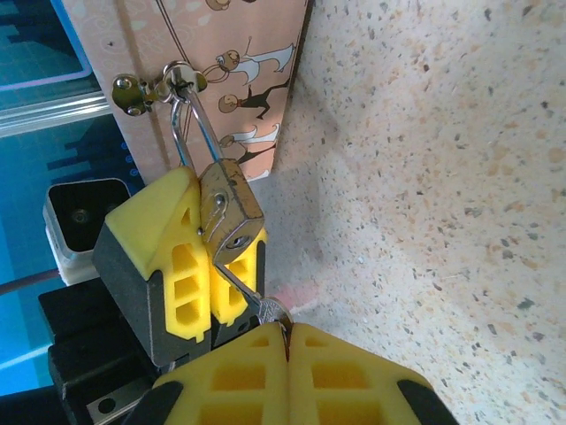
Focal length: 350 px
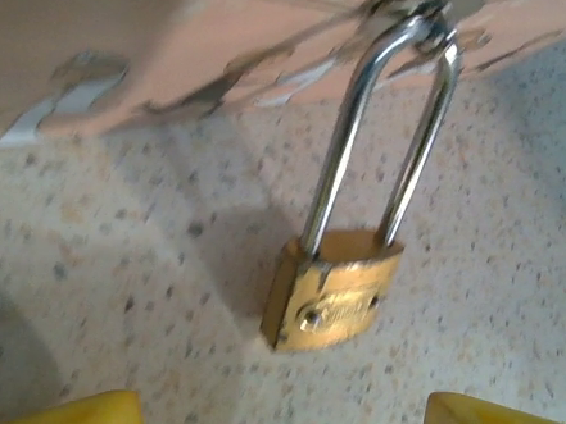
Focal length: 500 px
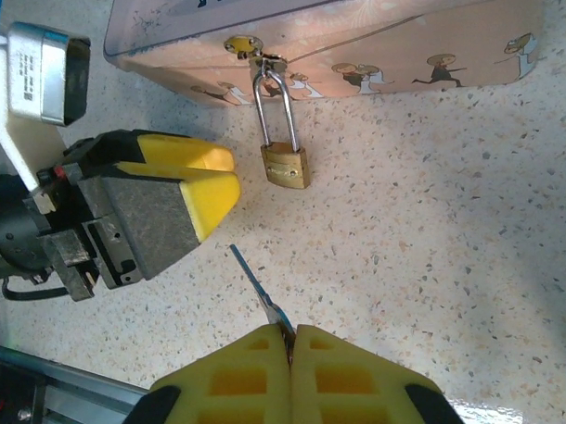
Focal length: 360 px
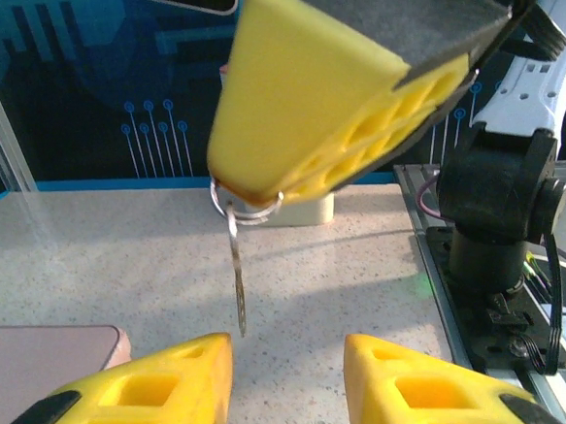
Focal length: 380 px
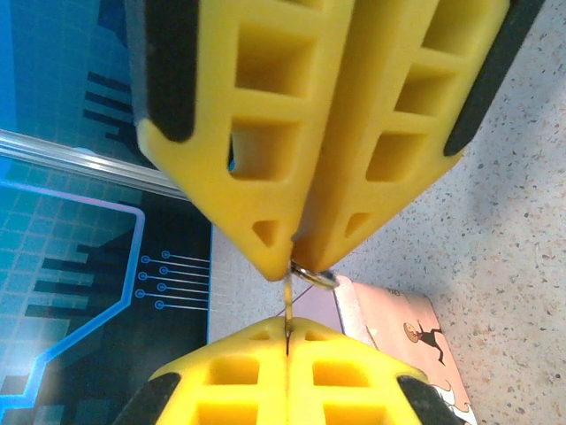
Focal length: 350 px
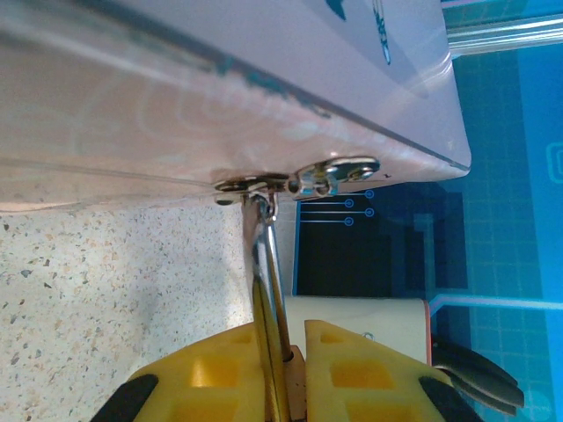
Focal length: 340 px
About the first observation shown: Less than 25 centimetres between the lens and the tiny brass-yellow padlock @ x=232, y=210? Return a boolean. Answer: True
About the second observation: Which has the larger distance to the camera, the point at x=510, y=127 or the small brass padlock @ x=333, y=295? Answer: The point at x=510, y=127.
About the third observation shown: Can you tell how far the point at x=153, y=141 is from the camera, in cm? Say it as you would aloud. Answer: Twenty-three centimetres.
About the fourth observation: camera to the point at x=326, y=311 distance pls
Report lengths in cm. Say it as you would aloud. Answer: Thirty-six centimetres.
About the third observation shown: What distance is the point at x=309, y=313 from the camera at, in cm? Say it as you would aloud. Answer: Twenty-two centimetres.
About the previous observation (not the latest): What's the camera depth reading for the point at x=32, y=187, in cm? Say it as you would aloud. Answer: Sixty-seven centimetres.
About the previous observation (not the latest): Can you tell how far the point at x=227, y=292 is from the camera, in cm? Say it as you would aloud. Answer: Sixty centimetres.
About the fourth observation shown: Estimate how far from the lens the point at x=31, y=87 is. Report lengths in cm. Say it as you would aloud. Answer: Sixty-seven centimetres.
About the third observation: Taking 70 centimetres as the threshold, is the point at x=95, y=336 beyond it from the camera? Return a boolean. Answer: False
